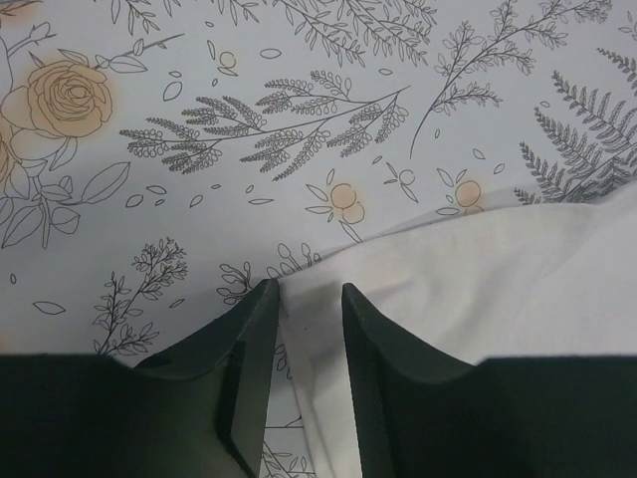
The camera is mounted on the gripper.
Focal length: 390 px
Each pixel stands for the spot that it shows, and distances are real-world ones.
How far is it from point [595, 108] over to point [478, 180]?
7.4 cm.
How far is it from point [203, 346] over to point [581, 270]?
18.6 cm.
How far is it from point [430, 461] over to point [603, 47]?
21.9 cm.
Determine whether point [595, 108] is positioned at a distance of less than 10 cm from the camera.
No.
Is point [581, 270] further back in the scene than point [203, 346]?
Yes.
